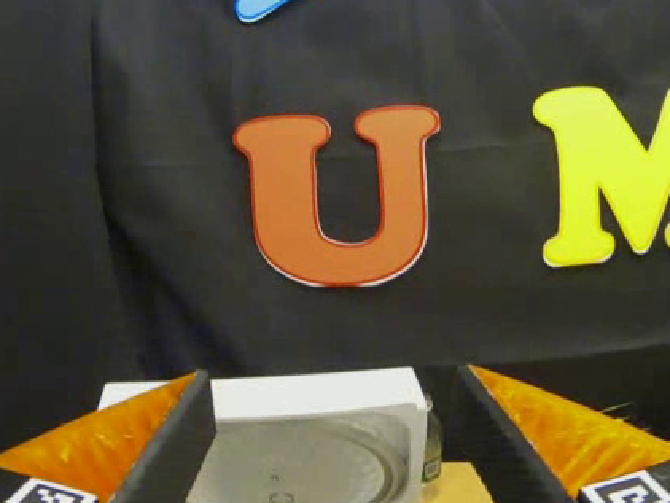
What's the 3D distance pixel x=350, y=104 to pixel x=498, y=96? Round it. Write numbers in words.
nine inches

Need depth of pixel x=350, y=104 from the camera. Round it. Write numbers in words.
twenty-nine inches

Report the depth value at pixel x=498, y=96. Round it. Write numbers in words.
twenty-seven inches

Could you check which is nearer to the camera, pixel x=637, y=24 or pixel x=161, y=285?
pixel x=637, y=24

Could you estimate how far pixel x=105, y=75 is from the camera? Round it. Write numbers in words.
thirty inches

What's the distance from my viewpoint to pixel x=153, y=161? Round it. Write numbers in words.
thirty-one inches

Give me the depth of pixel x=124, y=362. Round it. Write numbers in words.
thirty-two inches

